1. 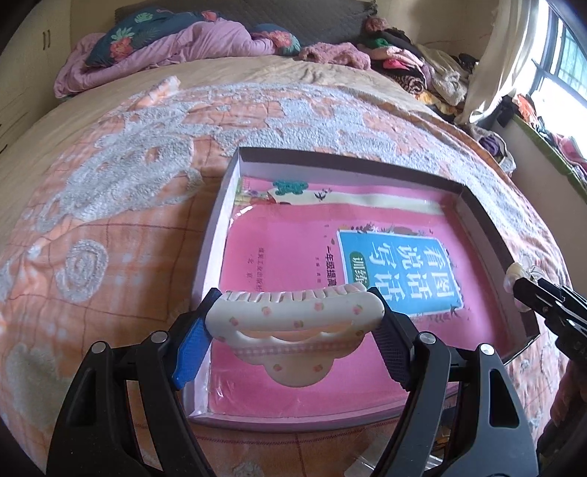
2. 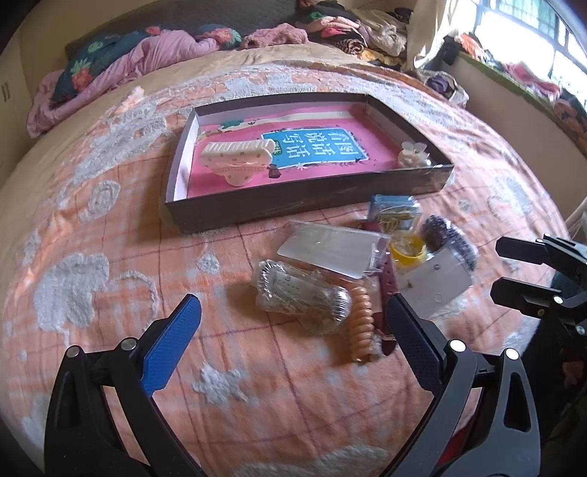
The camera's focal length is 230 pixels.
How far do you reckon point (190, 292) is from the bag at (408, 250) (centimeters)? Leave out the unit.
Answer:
18.4
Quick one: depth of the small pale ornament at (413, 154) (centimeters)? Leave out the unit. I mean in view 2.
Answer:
23.0
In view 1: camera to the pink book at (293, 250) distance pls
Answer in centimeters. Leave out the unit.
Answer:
18.3
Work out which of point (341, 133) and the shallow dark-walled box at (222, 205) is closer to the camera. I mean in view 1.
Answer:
shallow dark-walled box at (222, 205)
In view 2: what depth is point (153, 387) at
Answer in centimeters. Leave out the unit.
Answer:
5.5
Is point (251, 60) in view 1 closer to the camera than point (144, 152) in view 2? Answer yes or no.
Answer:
No.
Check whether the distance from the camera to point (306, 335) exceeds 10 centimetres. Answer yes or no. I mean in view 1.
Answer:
No.
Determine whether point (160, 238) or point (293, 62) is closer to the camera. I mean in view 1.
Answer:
point (160, 238)
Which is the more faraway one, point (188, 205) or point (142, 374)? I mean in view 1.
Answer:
point (188, 205)
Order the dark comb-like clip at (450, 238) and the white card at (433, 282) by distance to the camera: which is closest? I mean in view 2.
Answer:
white card
